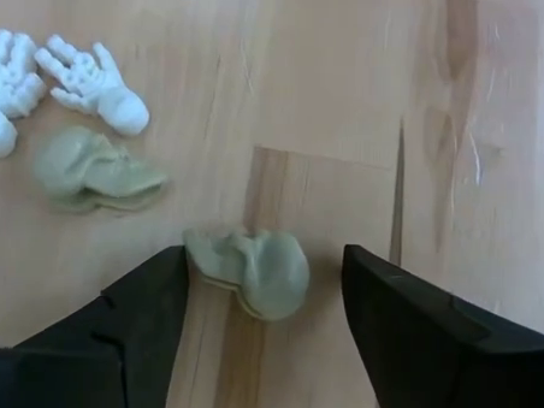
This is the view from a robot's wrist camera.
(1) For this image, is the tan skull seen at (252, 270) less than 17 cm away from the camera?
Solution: Yes.
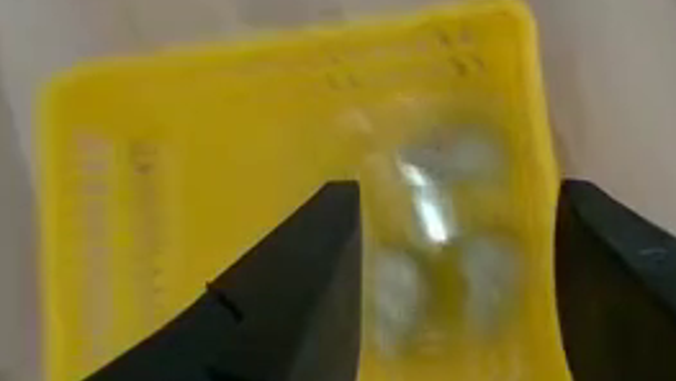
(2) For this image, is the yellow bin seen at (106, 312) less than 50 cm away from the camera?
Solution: Yes.
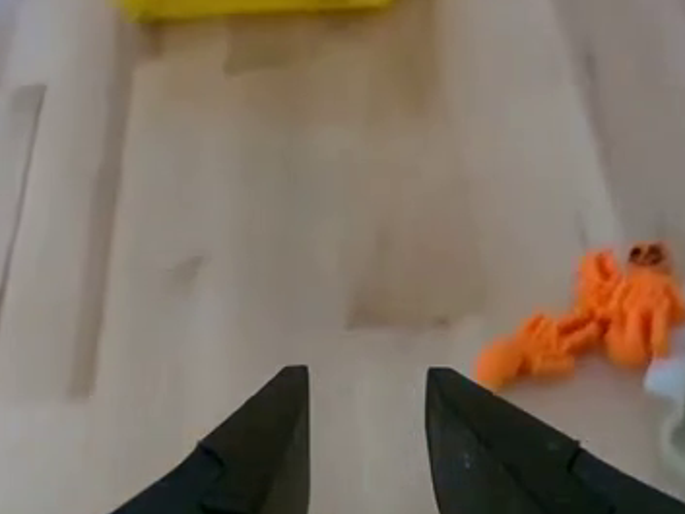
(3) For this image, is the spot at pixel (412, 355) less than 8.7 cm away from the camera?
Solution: No.
